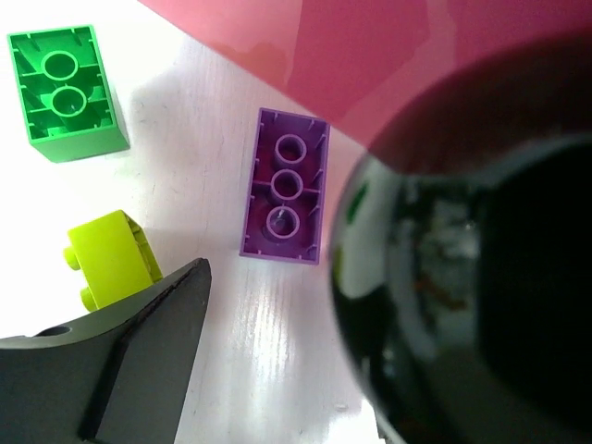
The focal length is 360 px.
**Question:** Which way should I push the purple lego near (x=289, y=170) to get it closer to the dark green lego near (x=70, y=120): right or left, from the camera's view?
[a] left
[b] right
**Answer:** [a] left

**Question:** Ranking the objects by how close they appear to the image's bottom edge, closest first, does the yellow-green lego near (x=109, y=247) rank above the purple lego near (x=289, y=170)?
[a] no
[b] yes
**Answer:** [b] yes

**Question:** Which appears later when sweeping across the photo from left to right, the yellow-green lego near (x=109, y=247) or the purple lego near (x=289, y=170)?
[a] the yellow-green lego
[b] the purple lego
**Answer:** [b] the purple lego

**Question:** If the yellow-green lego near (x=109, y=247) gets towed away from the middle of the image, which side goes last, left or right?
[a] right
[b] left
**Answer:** [a] right

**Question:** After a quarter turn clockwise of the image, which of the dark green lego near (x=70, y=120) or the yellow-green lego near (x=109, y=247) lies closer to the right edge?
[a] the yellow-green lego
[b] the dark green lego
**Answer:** [b] the dark green lego

